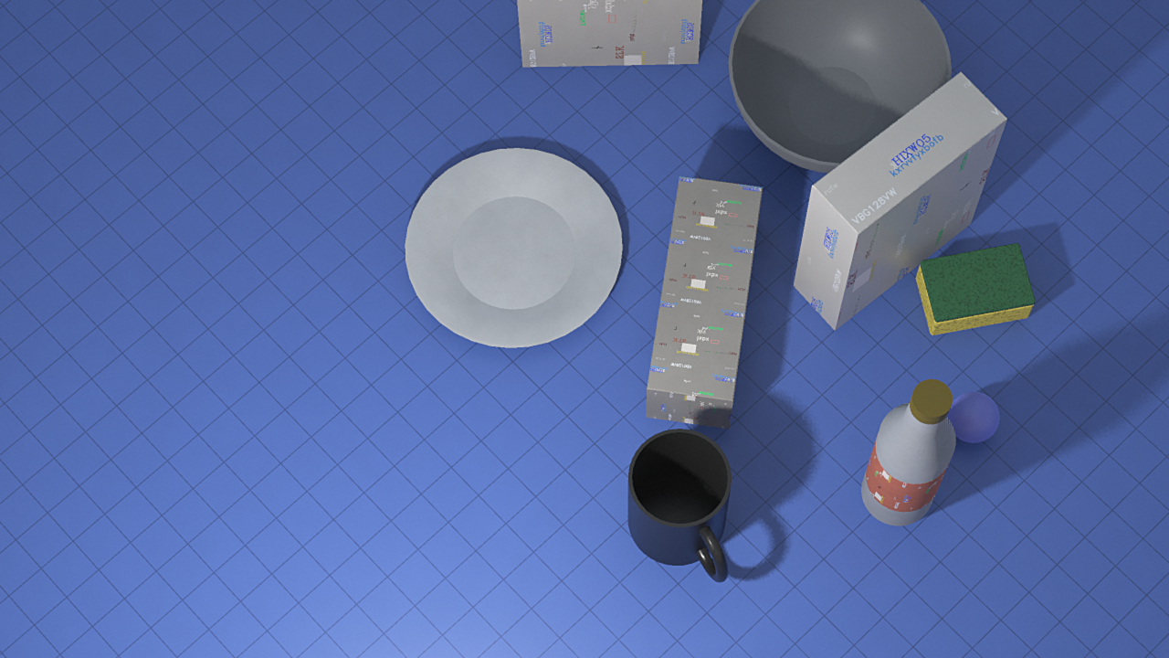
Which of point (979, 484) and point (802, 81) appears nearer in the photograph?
point (979, 484)

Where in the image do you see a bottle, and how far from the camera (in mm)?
(910, 456), 1759 mm

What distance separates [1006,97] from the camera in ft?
6.710

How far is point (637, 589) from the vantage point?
1885 millimetres

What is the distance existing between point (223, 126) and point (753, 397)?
53.2cm

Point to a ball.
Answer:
(974, 417)

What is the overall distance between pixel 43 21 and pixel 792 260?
0.714 m

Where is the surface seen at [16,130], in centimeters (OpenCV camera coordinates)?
(-50.6, -17.7, 204.7)

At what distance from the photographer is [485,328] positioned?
1957 millimetres

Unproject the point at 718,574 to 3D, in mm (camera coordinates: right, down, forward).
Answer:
(106, 194, 1817)

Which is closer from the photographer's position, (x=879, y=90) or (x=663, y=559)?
(x=663, y=559)

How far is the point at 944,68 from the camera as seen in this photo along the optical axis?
1.977 m

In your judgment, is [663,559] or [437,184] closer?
[663,559]

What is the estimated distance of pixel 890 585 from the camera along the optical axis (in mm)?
1884

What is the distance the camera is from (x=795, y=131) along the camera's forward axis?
2.030 m

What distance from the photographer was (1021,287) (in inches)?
76.33

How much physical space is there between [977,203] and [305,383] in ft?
1.948

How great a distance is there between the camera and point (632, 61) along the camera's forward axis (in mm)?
2055

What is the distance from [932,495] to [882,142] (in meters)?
0.289
